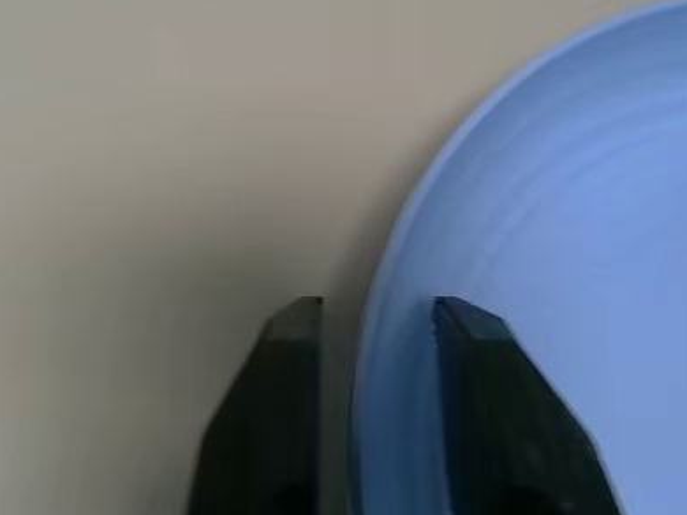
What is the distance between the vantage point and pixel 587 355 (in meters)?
0.141

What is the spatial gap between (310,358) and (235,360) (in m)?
0.050

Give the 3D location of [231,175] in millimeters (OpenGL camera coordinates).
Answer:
(-26, 19, -158)

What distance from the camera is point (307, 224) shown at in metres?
0.156

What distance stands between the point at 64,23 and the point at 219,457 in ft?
0.430

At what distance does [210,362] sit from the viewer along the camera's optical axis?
144 mm

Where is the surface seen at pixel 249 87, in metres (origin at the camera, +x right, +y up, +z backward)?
(-0.023, 0.041, -0.166)

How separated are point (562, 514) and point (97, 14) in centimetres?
15.5

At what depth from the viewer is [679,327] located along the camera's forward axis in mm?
144

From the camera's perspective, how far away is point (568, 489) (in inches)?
3.09

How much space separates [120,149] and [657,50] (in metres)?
0.120

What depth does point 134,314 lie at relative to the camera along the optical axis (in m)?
0.146

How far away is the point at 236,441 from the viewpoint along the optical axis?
0.274ft

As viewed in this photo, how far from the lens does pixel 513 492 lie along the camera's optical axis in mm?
81

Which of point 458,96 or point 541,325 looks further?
point 458,96

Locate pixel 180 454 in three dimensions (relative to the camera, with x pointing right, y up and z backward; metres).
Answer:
(-0.033, -0.040, -0.138)

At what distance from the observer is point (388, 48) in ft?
0.564

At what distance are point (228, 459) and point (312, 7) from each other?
0.127 m

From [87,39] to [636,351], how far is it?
0.145m

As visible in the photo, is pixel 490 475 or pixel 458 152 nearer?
pixel 490 475

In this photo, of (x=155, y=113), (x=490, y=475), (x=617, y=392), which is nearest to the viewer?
(x=490, y=475)

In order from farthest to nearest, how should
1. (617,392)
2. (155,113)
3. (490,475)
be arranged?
(155,113)
(617,392)
(490,475)
